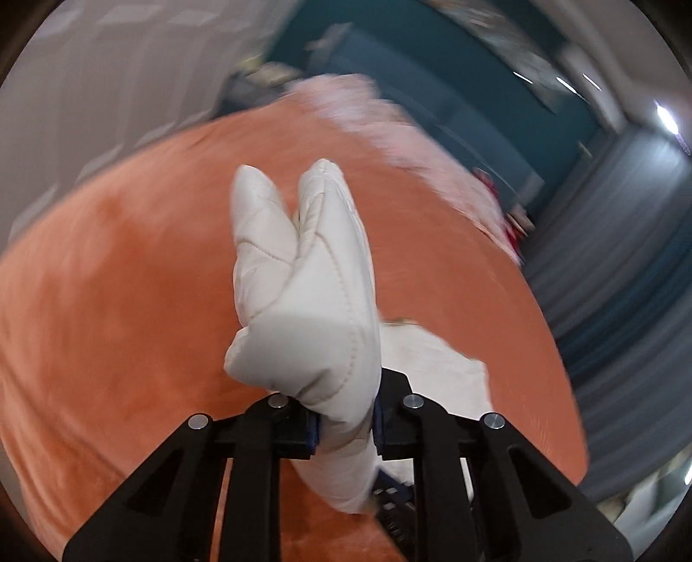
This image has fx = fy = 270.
Give me the depth of the surface at (317, 61).
~1.28 metres
Locate an orange blanket with one point. (Use "null" if it's out of view.)
(130, 302)
For the surface at (207, 190) and the surface at (514, 155), which is farther from the camera?
The surface at (514, 155)
